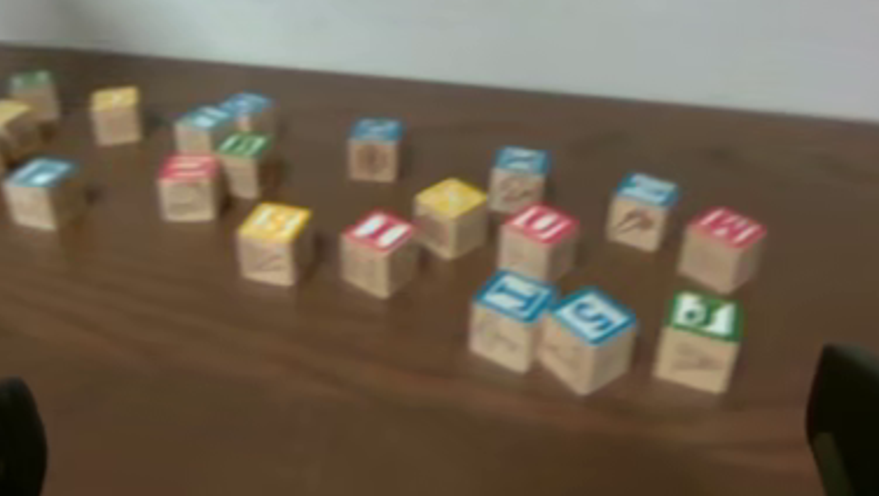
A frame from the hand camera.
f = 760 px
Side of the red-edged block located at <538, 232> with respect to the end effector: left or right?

right

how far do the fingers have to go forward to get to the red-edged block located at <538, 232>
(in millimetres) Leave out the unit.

272

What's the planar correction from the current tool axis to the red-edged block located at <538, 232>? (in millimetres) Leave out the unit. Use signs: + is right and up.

(68, -129)

